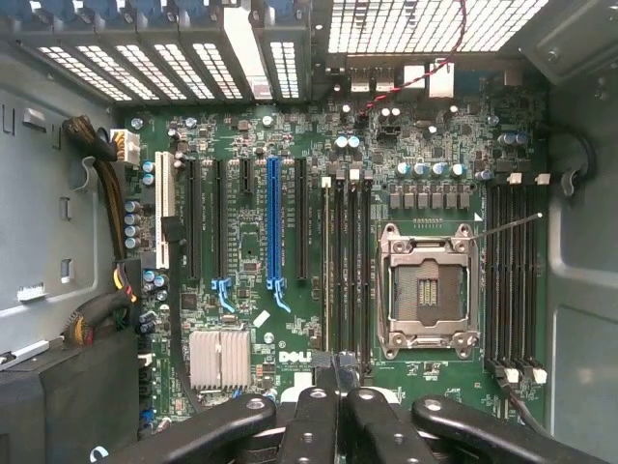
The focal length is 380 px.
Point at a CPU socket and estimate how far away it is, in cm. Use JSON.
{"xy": [428, 275], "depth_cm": 28.7}
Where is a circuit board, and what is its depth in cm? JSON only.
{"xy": [228, 145], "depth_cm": 29.1}
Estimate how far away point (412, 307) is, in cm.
28.8
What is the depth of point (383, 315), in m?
0.285
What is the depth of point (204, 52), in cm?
20.5
